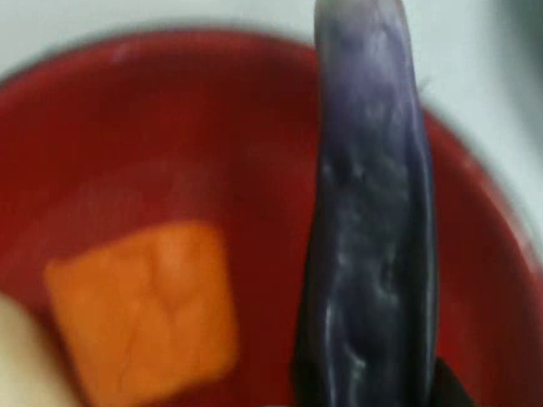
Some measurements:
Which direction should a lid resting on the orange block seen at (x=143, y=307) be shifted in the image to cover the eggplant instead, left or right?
right
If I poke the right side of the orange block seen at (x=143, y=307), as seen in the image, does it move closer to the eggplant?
no
